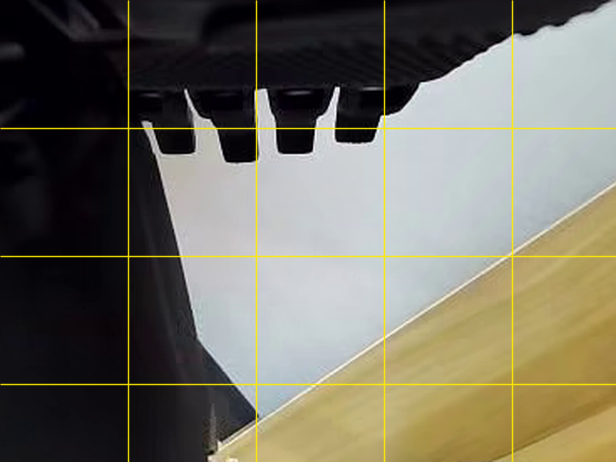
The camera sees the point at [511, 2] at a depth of 5.6 centimetres.
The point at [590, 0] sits 5.7 centimetres from the camera.
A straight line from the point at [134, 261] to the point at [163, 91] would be 2.9 centimetres long.
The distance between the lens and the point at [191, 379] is 7.2 centimetres.
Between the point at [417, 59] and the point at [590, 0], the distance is 1.9 centimetres.
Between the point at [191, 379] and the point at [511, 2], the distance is 6.2 centimetres.
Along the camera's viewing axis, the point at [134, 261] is 5.8 centimetres out.
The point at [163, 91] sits 7.2 centimetres from the camera.
